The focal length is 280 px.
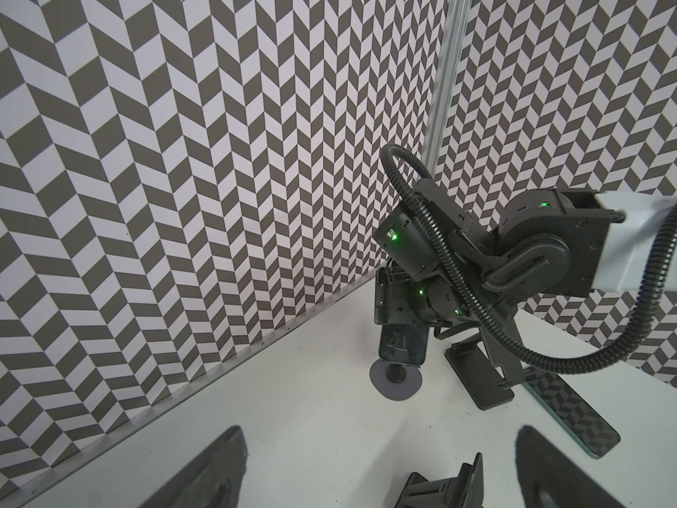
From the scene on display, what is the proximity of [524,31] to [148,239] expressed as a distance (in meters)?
0.689

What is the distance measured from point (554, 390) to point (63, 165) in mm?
667

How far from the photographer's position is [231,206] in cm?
41.0

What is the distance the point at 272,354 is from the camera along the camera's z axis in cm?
48.6

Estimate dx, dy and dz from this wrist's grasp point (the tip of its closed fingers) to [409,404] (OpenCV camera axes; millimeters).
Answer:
(99, 159, 322)

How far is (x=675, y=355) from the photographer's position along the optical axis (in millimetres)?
469

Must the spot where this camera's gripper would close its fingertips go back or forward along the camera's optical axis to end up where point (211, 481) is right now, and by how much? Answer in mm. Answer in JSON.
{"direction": "back", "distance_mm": 17}

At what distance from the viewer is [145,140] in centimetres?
31.9

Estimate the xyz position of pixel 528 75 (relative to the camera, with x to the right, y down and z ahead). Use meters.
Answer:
(0.369, -0.322, 0.533)

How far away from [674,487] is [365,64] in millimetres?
733

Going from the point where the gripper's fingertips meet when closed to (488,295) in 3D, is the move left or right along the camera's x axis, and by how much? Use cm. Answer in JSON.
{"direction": "right", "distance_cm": 10.7}

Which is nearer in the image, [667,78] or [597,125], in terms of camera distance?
[667,78]

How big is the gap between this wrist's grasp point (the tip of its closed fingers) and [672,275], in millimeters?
207

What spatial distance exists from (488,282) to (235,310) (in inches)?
15.53

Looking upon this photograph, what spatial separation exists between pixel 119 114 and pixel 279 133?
17.5 cm

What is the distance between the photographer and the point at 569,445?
35.3 centimetres

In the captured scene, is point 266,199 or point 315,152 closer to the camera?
point 266,199

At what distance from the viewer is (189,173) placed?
358mm

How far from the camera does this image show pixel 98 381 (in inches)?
14.37

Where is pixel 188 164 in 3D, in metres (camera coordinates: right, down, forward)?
(-0.165, -0.091, 0.355)

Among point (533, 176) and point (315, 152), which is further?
point (533, 176)

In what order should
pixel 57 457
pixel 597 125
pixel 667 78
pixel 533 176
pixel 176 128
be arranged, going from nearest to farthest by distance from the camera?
pixel 176 128, pixel 57 457, pixel 667 78, pixel 597 125, pixel 533 176

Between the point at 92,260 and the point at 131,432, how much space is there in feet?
0.732

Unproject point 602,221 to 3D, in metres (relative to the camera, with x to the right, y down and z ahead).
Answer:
(0.165, -0.020, 0.159)

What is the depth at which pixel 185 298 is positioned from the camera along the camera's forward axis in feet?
1.339

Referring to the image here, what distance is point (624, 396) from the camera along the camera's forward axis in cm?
41.5

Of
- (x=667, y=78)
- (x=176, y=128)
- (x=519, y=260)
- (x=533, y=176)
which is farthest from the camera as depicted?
(x=533, y=176)
